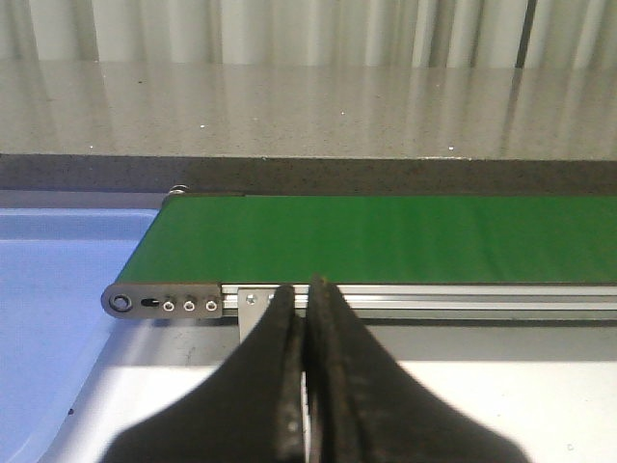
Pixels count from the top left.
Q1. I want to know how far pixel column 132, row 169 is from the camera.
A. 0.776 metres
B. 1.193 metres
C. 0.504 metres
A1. C

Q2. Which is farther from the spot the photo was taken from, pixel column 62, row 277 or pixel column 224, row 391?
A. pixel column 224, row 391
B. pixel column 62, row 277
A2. B

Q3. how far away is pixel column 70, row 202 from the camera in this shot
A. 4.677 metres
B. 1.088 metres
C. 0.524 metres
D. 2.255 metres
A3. C

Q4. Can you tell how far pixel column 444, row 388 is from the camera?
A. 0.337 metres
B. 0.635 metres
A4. A

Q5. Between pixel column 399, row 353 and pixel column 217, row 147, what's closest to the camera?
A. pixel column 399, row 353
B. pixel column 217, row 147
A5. A

